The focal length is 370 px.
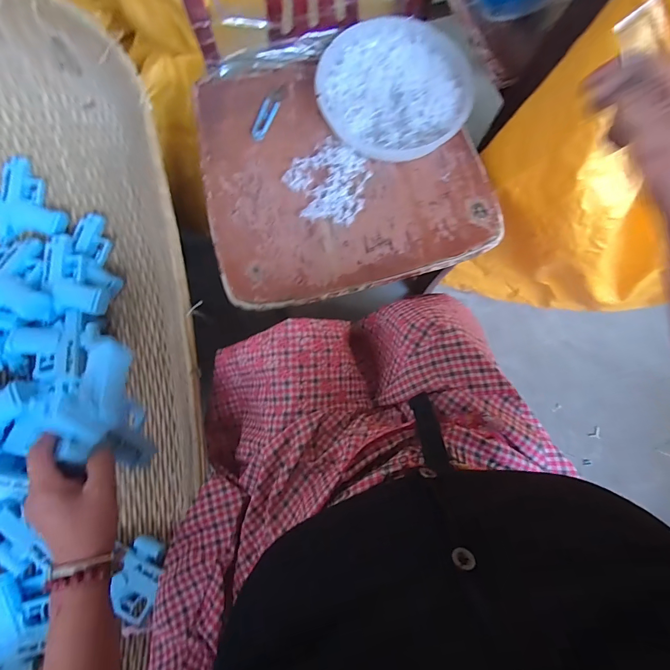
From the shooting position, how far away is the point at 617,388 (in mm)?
874

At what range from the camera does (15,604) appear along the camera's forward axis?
48.6 centimetres

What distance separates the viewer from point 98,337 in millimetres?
614

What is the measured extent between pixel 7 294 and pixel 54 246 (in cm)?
10.3

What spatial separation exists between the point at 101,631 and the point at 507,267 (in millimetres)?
839

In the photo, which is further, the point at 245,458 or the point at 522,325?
the point at 522,325

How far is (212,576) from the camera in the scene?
15.57 inches

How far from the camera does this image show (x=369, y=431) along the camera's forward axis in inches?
16.71

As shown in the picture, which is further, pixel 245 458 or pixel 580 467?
pixel 580 467

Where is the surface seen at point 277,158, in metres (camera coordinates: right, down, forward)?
(-0.087, -0.264, 0.552)

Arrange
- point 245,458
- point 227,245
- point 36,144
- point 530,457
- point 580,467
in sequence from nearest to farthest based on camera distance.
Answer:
point 530,457, point 245,458, point 227,245, point 36,144, point 580,467

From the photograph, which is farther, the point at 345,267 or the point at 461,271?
the point at 461,271

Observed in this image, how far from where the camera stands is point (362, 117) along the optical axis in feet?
1.824

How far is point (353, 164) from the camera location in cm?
55.0

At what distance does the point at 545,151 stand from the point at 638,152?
8.23 inches

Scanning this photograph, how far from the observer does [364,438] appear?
41.1cm

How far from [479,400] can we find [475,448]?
0.184 ft

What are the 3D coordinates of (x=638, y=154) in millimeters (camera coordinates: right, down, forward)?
(239, -142, 291)

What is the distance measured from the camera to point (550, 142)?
463 millimetres

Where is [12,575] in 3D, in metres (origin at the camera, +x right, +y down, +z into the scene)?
(-0.424, 0.315, 0.484)

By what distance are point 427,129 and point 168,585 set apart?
685 mm

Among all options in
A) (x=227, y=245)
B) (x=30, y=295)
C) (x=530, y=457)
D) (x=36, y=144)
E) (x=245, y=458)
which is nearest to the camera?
(x=530, y=457)

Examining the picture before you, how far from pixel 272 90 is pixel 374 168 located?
0.200m
